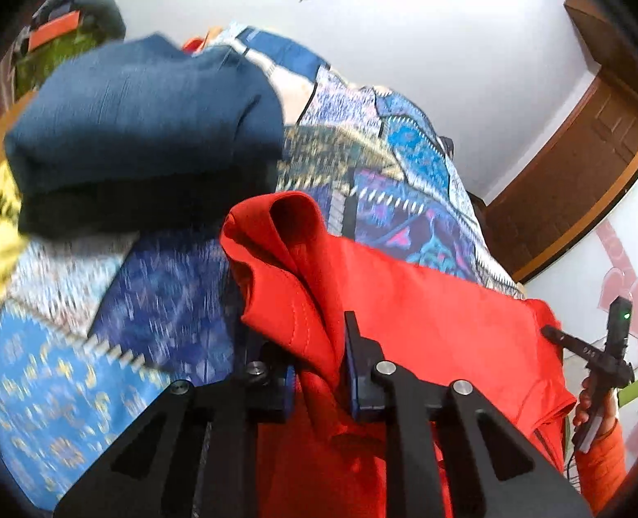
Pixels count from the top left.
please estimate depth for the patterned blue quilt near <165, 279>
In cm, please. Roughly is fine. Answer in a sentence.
Its depth is about 17 cm.
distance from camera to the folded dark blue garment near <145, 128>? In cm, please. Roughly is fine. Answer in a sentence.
The folded dark blue garment near <145, 128> sits about 10 cm away.
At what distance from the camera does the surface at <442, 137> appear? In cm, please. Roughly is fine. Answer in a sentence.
It's about 129 cm away.
